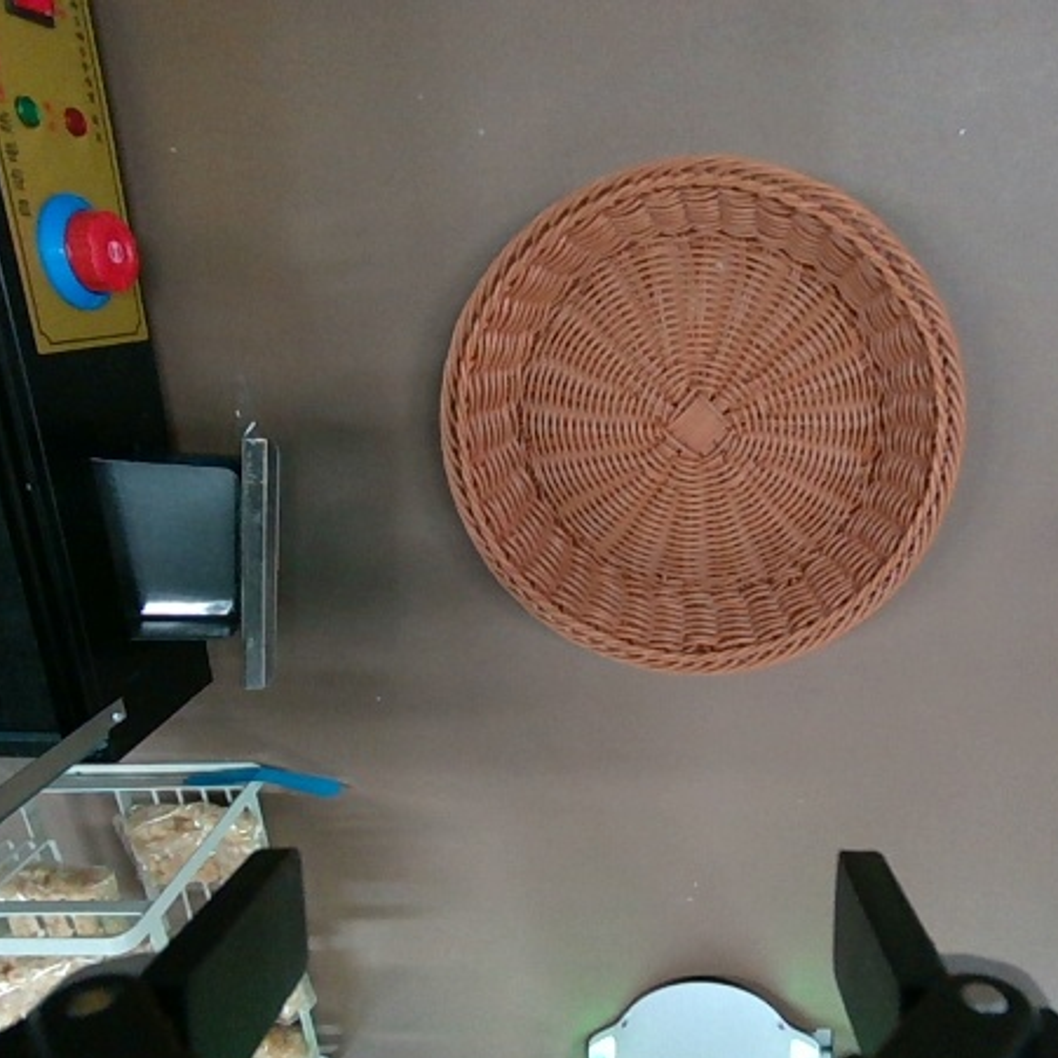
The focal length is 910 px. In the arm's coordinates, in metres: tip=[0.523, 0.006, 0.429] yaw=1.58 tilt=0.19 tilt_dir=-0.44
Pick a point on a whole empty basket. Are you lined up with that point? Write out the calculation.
Whole empty basket: pixel (707, 411)
Going straight down, the gripper lands at: (676, 435)
Gap right in the picture ≈ 0.019 m
Gap up in the picture ≈ 0.015 m
Picture right, in the arm's axes = (cos(yaw), sin(yaw)) = (cos(1.58), sin(1.58)) = (-0.009, 1.000)
Picture up, in the arm's axes = (-sin(yaw), cos(yaw)) = (-1.000, -0.009)
Move = gap right × picture right + gap up × picture up = 0.019 × (-0.009, 1.000) + 0.015 × (-1.000, -0.009) = (-0.015, 0.019) m
Target = tip + move = (0.523, 0.006) + (-0.015, 0.019) = (0.508, 0.025) m
Length of the move = √((-0.015)² + 0.019²) = 0.024 m
Lined up (within 0.02 m)? 0.024 ≥ 0.02, so no
